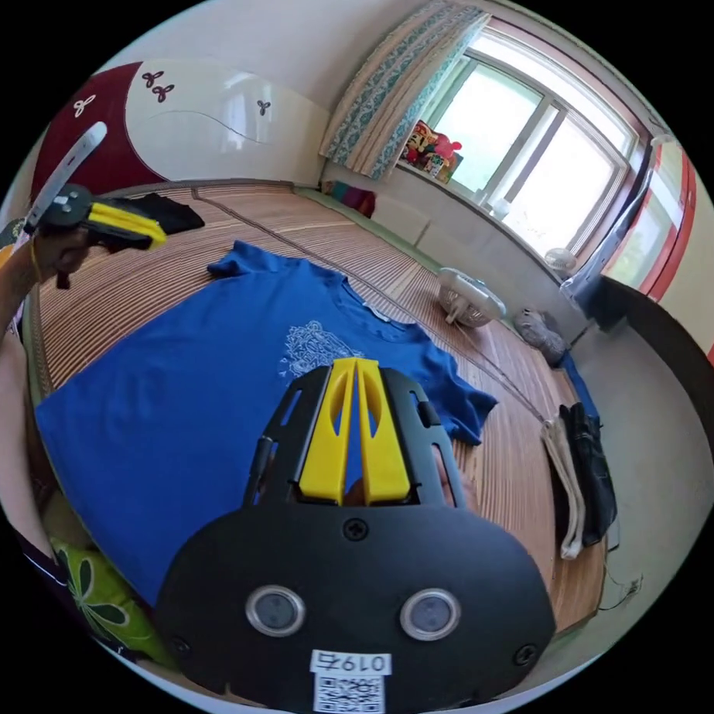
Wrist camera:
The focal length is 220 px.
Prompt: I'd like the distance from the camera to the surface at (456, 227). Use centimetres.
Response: Maybe 197.5cm.

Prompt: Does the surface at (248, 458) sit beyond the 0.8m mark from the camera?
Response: No

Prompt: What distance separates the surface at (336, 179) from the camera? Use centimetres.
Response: Depth: 214.6cm.

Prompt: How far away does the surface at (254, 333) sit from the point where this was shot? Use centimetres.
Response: I'd say 48.8cm.

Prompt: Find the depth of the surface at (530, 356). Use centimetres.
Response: Roughly 154.8cm from the viewpoint.

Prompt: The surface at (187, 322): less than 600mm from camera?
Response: Yes

